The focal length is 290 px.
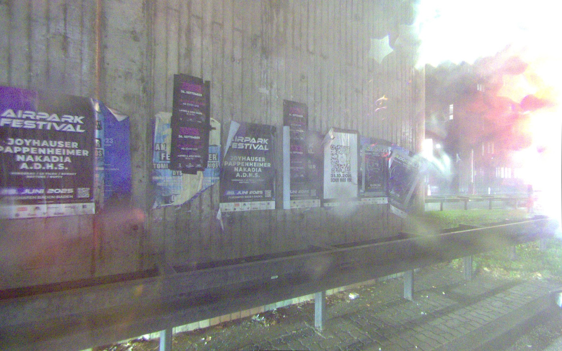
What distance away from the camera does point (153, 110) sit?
2.38m

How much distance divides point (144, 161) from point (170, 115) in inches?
16.6

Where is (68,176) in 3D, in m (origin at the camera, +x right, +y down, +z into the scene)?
(-1.55, -0.01, 2.08)

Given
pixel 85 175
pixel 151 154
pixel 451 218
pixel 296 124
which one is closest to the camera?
pixel 85 175

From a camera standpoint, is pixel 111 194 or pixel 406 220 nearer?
pixel 111 194

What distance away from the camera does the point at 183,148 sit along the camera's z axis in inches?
99.0

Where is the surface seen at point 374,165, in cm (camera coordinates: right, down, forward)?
(122, -15, 385)

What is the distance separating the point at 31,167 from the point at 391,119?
3908mm

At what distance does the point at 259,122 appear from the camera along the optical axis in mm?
2924

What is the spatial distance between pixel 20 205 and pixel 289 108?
7.70ft

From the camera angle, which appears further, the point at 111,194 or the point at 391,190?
the point at 391,190

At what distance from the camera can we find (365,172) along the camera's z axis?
12.4ft

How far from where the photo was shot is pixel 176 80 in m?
2.44

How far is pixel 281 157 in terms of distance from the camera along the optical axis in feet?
9.93

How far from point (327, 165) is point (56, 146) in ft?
8.34

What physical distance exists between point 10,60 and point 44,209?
0.98 metres

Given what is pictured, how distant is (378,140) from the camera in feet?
12.7

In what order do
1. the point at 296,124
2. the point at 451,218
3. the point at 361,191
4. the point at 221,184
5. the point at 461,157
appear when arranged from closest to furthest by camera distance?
the point at 221,184 < the point at 296,124 < the point at 361,191 < the point at 451,218 < the point at 461,157

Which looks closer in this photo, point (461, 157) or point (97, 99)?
point (97, 99)

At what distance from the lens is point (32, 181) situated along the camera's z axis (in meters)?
1.98

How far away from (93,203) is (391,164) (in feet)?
11.1

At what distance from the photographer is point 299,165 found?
3.20m

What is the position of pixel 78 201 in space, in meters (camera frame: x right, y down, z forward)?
(-1.50, 0.17, 2.12)
